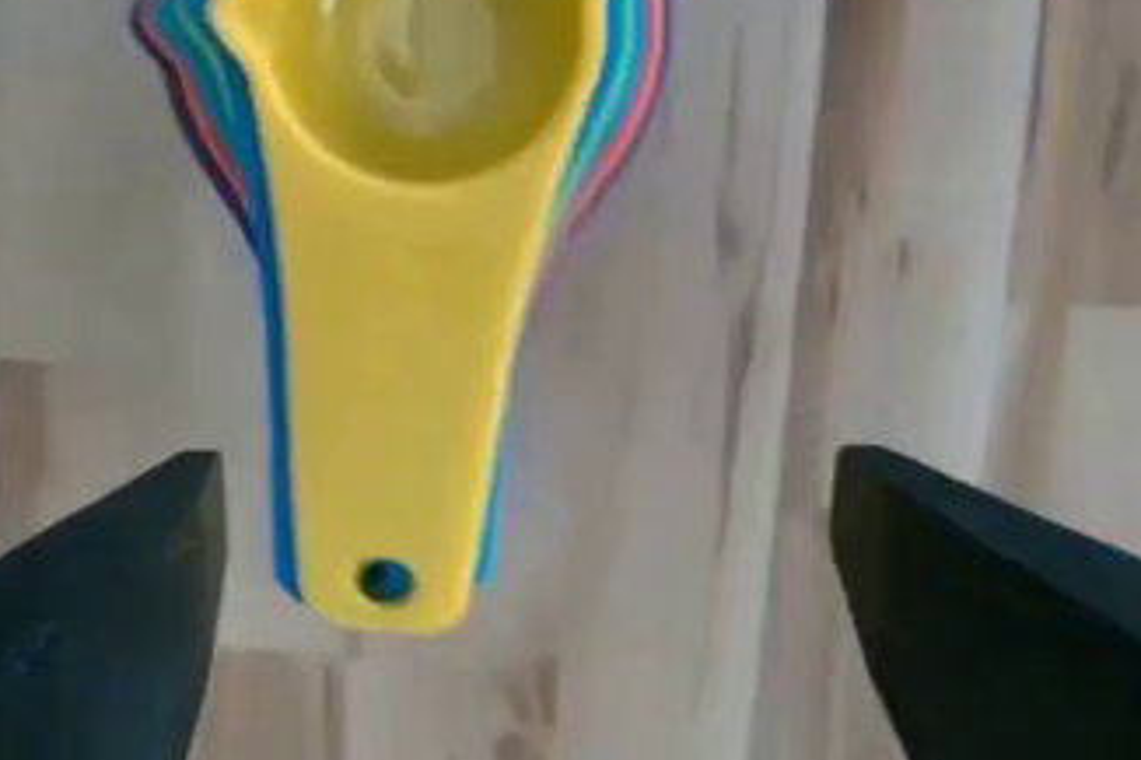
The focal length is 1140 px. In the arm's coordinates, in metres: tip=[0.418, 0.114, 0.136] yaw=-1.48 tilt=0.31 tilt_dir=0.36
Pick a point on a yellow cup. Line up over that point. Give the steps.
Yellow cup: pixel (411, 19)
Going straight down, the gripper lands at: (534, 345)
Error right in the image ≈ -0.020 m
Error up in the image ≈ 0.059 m
Image right, in the arm's axes = (cos(yaw), sin(yaw)) = (cos(-1.48), sin(-1.48)) = (0.091, -0.996)
Image up, in the arm's axes = (-sin(yaw), cos(yaw)) = (0.996, 0.091)
Move = error right · image right + error up · image up = -0.020 · (0.091, -0.996) + 0.059 · (0.996, 0.091) = (0.057, 0.025) m
New position = tip + move = (0.418, 0.114) + (0.057, 0.025) = (0.475, 0.139) m
Distance to move = √(0.057² + 0.025²) = 0.062 m
Lined up already (within 0.02 m)? 0.062 ≥ 0.02, so no
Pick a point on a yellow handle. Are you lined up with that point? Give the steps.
Yellow handle: pixel (386, 457)
Going straight down, the gripper lands at: (534, 345)
Error right in the image ≈ -0.024 m
Error up in the image ≈ -0.011 m
Image right, in the arm's axes = (cos(yaw), sin(yaw)) = (cos(-1.48), sin(-1.48)) = (0.091, -0.996)
Image up, in the arm's axes = (-sin(yaw), cos(yaw)) = (0.996, 0.091)
Move = error right · image right + error up · image up = -0.024 · (0.091, -0.996) + (-0.011) · (0.996, 0.091) = (-0.013, 0.023) m
New position = tip + move = (0.418, 0.114) + (-0.013, 0.023) = (0.405, 0.137) m
Distance to move = √((-0.013)² + 0.023²) = 0.026 m
Lined up (within 0.02 m)? 0.026 ≥ 0.02, so no
